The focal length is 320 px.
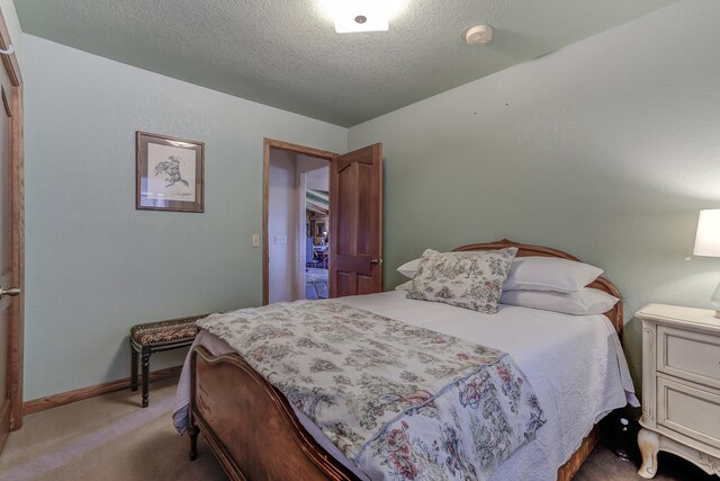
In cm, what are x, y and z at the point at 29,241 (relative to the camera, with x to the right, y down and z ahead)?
(-213, 1, 209)

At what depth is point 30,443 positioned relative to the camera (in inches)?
70.9

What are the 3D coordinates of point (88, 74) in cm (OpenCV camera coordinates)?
(-192, -117, 229)

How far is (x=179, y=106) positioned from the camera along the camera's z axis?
8.78 feet

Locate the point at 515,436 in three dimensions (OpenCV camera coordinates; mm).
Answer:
(481, 605, 1001)

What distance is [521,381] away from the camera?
112 centimetres

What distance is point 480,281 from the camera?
1941 millimetres

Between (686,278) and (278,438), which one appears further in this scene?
(686,278)

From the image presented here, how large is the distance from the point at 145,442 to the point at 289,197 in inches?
129

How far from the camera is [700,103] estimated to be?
172 cm

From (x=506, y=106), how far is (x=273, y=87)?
1.90 meters

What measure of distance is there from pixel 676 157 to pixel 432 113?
5.77ft

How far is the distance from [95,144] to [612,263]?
3.56m

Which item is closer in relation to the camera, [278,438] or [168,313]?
[278,438]

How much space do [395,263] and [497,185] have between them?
1259 mm

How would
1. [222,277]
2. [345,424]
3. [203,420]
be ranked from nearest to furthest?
[345,424], [203,420], [222,277]

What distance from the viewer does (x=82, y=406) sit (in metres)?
2.21

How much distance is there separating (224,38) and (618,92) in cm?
248

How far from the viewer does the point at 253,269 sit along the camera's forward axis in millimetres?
3104

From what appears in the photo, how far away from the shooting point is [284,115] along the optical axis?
3285 millimetres

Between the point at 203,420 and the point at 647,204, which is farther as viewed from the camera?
the point at 647,204

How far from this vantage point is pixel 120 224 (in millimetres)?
2418

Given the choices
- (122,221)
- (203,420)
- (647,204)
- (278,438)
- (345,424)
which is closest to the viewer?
(345,424)
